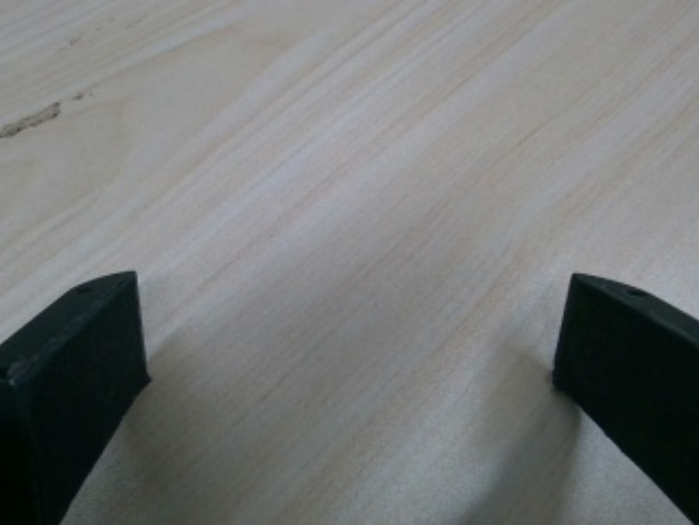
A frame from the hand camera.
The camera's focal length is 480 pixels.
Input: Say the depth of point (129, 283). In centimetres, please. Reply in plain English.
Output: Along the camera's viewing axis, point (129, 283) is 7.9 centimetres out.
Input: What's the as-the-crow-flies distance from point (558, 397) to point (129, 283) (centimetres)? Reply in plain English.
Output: Straight-line distance, point (558, 397) to point (129, 283): 8.9 centimetres.
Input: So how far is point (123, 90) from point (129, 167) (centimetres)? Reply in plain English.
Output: Point (129, 167) lies at a distance from point (123, 90) of about 2.9 centimetres.
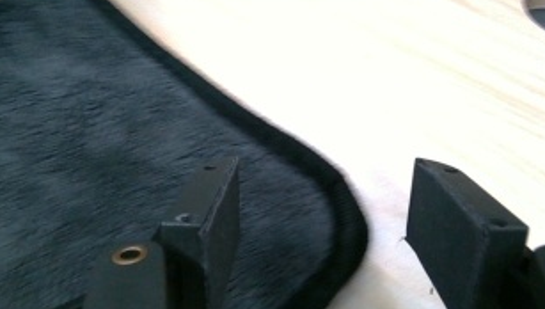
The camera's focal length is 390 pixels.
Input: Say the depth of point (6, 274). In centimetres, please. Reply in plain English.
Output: Along the camera's viewing axis, point (6, 274) is 12.7 centimetres out.
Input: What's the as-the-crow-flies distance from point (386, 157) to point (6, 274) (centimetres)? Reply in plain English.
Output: Straight-line distance, point (386, 157) to point (6, 274): 13.7 centimetres.
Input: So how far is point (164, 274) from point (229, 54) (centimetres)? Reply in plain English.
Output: Point (229, 54) lies at a distance from point (164, 274) of about 13.8 centimetres.
